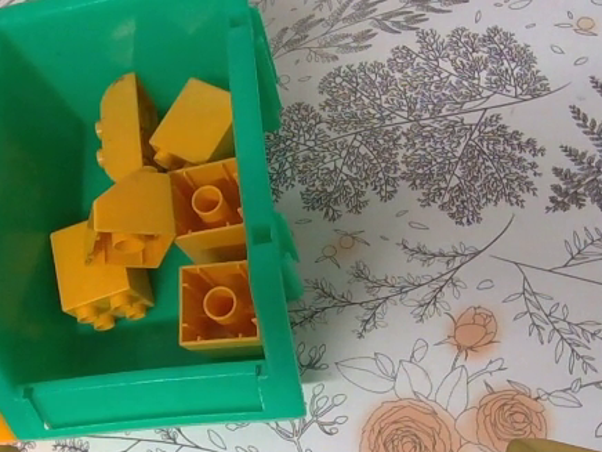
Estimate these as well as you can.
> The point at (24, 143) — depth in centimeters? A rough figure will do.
About 23 cm
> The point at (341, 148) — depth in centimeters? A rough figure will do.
About 27 cm
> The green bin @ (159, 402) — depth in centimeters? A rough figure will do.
About 20 cm
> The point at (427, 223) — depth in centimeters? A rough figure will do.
About 25 cm
